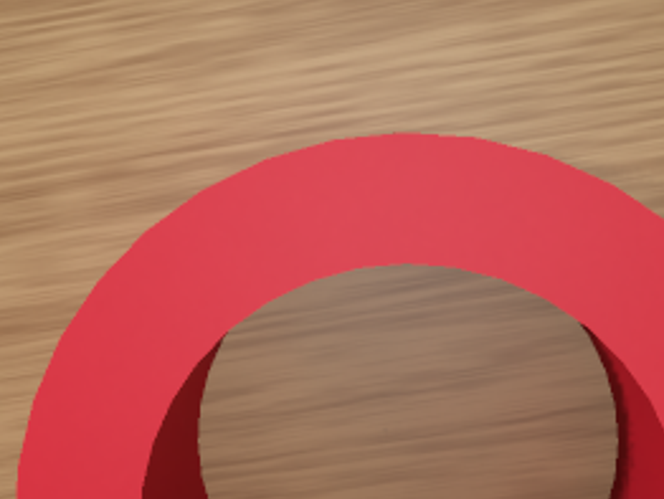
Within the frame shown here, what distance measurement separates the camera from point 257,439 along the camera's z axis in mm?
208

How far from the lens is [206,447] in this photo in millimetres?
208

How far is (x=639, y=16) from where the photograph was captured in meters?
0.196

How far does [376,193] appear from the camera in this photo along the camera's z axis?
154 millimetres

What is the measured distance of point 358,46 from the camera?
0.654ft

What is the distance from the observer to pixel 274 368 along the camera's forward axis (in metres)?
0.206

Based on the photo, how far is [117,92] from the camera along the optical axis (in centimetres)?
20.3

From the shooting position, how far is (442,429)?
20.6 cm
